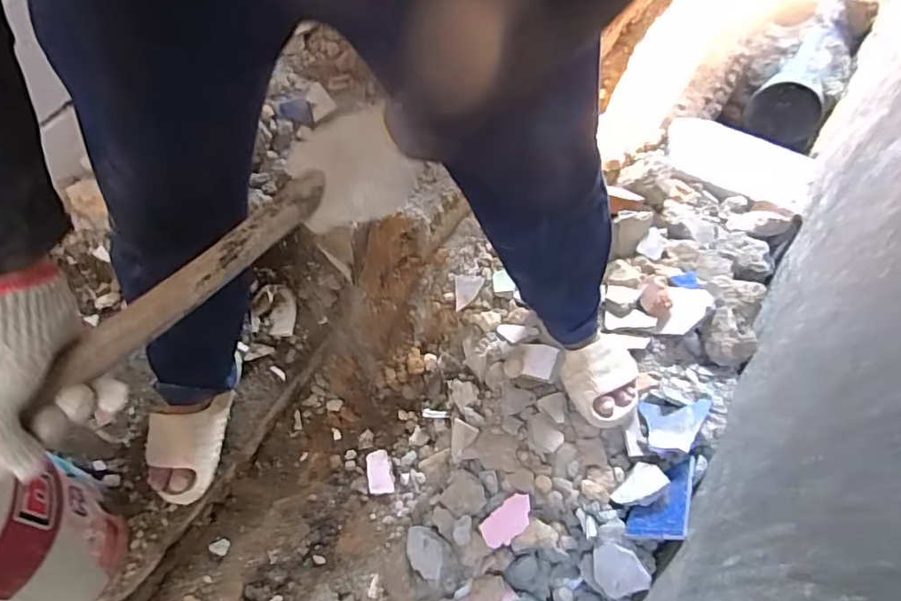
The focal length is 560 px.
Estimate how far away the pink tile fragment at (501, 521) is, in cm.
95.5
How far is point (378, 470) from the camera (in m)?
1.075
